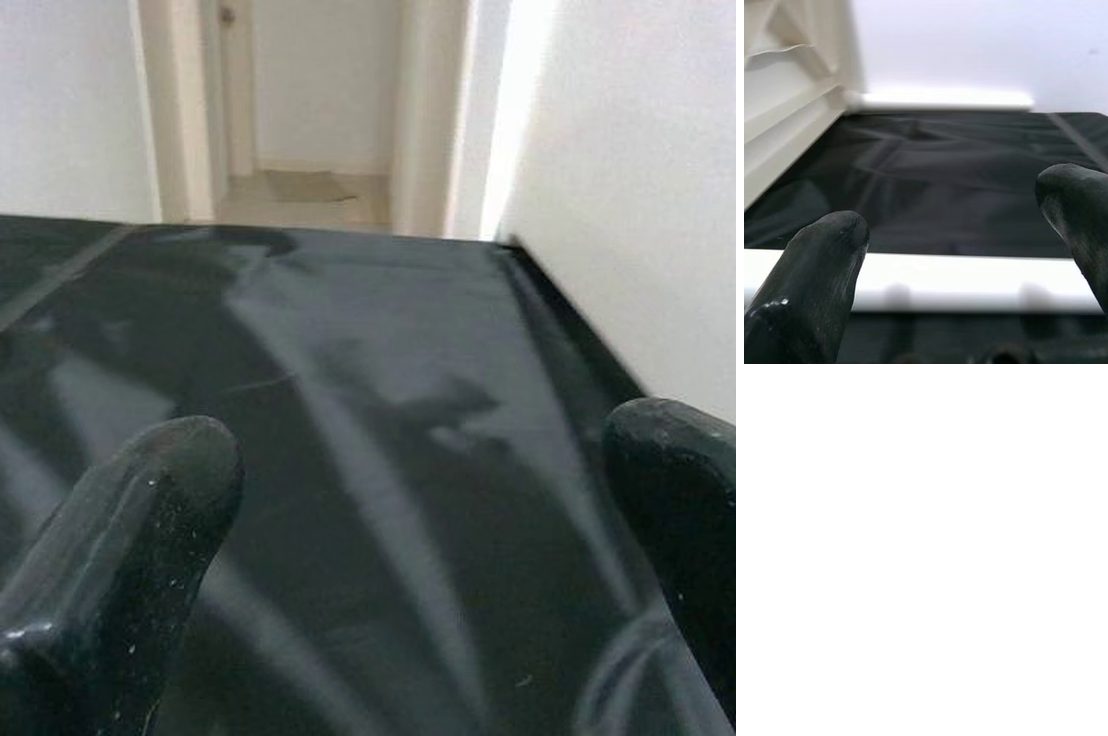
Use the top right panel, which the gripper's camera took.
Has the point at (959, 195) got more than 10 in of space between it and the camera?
yep
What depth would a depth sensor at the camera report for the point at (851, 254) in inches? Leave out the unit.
3.3
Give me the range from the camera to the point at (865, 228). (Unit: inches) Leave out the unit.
3.8
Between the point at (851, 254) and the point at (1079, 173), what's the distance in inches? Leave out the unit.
2.7
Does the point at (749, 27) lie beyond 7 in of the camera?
yep
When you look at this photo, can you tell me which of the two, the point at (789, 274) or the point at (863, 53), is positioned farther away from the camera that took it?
point at (863, 53)
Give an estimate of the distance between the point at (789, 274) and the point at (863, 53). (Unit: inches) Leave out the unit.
23.7
